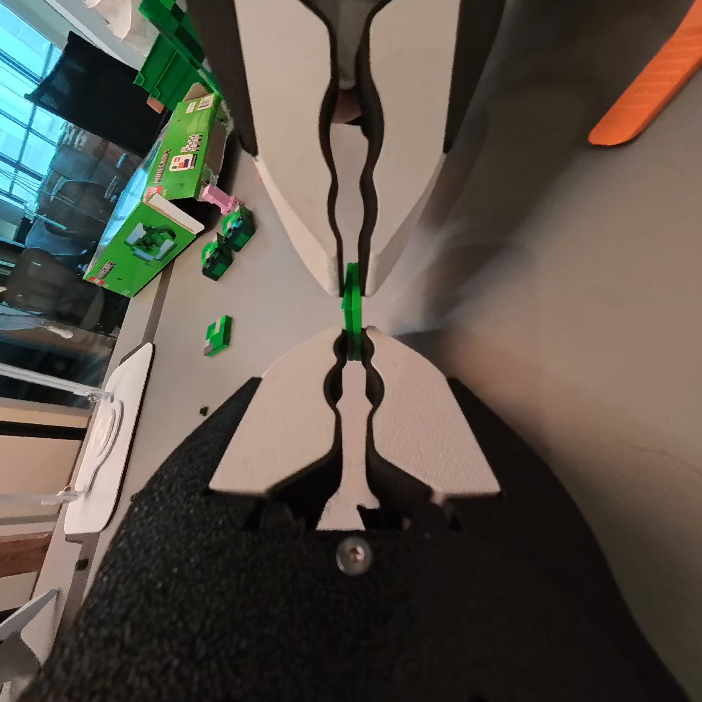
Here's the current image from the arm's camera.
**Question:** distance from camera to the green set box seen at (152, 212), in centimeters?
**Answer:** 39.2 cm

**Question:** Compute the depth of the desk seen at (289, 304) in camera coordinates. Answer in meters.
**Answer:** 0.234 m

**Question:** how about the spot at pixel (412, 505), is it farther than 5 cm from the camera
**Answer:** yes

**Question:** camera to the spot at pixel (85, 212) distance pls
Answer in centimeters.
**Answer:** 287.4 cm

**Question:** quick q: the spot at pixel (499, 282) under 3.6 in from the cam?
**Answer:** no

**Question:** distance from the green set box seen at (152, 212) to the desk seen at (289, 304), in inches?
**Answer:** 12.0 in

